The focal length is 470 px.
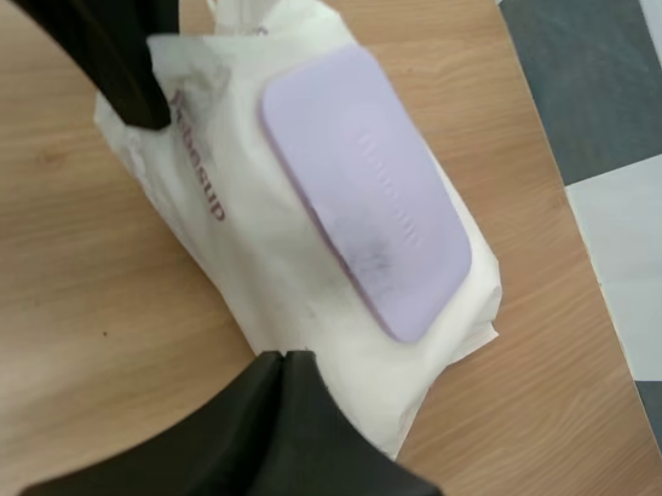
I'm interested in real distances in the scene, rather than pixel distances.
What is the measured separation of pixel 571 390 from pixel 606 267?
0.309 ft

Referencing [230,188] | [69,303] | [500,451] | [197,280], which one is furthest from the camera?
[500,451]

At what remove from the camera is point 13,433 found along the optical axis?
19.4cm

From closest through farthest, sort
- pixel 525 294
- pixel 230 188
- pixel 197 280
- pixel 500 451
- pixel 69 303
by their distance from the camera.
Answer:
pixel 230 188
pixel 69 303
pixel 197 280
pixel 500 451
pixel 525 294

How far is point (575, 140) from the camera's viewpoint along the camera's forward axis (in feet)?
1.105

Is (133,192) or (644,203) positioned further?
(644,203)

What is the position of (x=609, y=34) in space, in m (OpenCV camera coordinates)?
(0.183, -0.141, 0.299)

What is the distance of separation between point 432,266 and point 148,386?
139 mm

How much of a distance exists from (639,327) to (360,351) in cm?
26.8

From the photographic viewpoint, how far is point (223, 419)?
7.8 centimetres

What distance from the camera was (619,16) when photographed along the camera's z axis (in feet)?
0.957

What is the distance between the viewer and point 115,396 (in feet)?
0.690

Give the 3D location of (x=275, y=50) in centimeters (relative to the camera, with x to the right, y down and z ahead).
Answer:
(-1.9, -6.9, 16.2)

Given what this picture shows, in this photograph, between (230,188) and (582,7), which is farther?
(582,7)

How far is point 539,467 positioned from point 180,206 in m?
0.275

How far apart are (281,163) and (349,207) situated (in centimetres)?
2.8

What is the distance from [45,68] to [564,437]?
1.221ft

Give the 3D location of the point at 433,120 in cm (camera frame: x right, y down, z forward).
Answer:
(6.9, -8.6, 31.1)

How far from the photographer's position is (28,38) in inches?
8.64

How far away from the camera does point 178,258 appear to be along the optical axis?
0.757 ft

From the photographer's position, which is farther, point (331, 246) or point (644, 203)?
point (644, 203)

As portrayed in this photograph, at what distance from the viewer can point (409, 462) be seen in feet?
0.862

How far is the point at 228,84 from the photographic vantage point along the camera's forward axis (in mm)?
152
